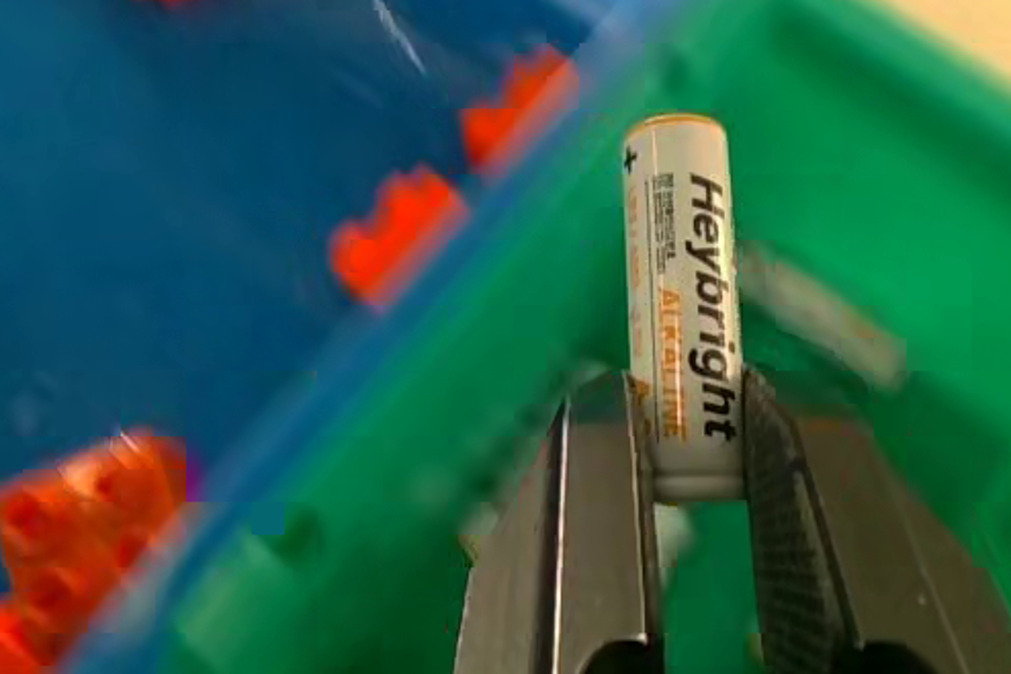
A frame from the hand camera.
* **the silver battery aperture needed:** 0.5 in
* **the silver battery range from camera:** 3.9 in
